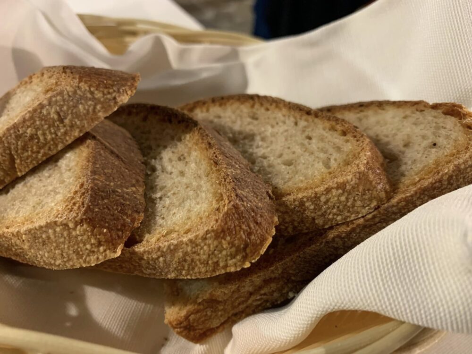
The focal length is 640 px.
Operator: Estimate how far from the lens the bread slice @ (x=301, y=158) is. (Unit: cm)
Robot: 26.9
